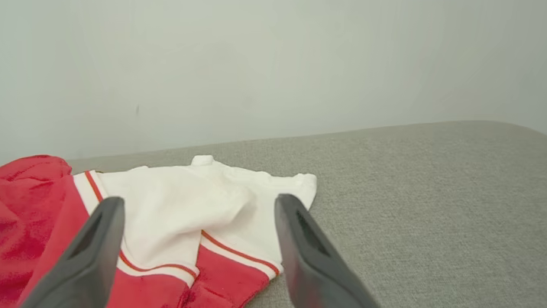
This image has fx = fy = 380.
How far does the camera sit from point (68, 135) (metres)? approximately 0.594 metres
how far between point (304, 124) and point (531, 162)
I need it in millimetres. approximately 323 millimetres
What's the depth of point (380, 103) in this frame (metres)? approximately 0.641 metres
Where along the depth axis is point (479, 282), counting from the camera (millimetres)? approximately 238 millimetres
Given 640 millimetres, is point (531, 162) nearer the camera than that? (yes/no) yes
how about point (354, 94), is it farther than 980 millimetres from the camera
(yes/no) no
